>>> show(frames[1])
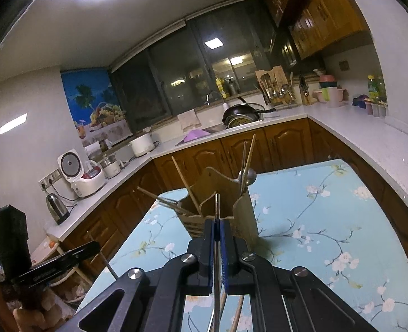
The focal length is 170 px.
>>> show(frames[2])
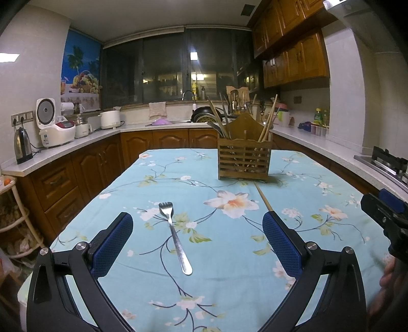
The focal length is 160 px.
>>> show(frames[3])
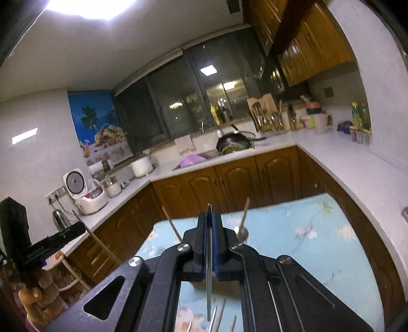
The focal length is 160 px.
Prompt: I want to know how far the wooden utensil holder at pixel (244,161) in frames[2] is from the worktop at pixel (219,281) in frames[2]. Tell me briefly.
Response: Best guess: 12.2 inches.

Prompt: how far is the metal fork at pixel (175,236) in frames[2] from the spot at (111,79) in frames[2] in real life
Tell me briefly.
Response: The distance is about 98.2 inches.

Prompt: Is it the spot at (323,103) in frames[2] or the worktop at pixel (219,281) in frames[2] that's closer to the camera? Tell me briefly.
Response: The worktop at pixel (219,281) in frames[2] sits closer.

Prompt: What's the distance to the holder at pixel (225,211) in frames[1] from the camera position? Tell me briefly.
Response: It's about 14.1 inches away.

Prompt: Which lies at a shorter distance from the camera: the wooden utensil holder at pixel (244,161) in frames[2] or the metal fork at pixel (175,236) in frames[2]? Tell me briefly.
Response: It's the metal fork.

